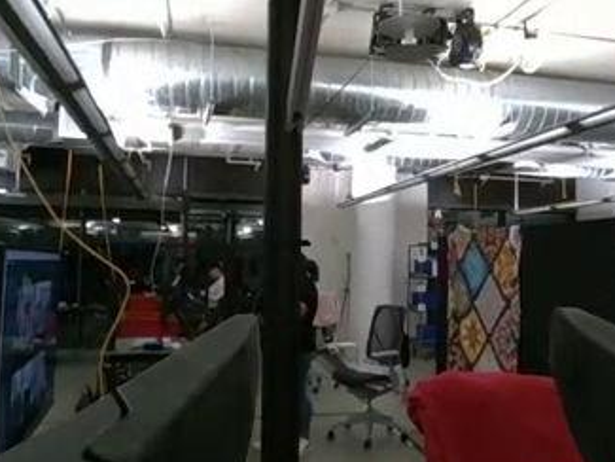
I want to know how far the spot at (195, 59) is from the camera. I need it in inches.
170.0 inches
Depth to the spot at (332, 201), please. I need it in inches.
223.2 inches
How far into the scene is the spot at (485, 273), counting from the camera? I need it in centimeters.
403.6 centimeters
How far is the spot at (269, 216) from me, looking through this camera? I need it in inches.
26.6 inches
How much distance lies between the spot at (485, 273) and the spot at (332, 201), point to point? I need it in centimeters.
197.3 centimeters
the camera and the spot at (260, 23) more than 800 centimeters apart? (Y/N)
N
